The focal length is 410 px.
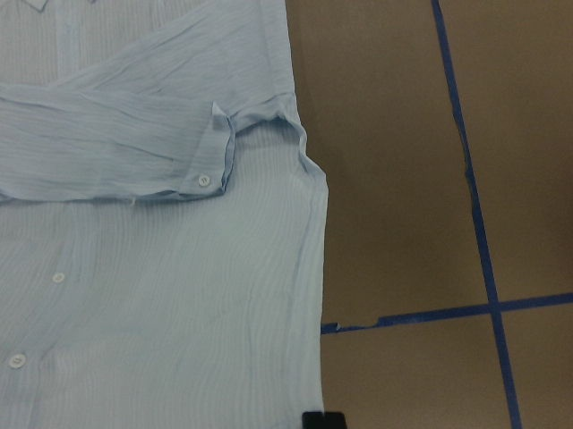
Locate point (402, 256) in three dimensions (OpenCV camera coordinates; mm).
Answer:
(120, 46, 434)

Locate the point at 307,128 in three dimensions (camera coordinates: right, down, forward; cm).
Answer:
(2.2, -9.5, 46.0)

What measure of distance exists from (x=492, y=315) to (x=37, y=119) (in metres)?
0.54

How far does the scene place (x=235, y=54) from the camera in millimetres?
473

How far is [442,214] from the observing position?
17.25 inches

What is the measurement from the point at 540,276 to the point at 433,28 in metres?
0.29

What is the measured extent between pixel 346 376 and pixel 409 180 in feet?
0.71

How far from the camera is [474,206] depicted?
1.433 feet

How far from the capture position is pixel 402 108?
0.46 meters

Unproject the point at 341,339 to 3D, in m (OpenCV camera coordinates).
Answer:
(0.055, 0.129, 0.424)

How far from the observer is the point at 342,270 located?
0.43 m

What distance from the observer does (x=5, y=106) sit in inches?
19.02

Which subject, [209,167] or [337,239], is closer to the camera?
[337,239]

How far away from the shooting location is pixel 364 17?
0.48 meters

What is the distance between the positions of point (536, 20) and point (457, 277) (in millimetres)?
306

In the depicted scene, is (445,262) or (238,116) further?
(238,116)

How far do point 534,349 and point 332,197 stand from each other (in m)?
0.25

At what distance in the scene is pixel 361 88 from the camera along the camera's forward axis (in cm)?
46.4

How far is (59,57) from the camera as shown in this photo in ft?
1.60

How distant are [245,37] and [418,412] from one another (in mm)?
443

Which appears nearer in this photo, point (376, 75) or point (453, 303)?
point (453, 303)
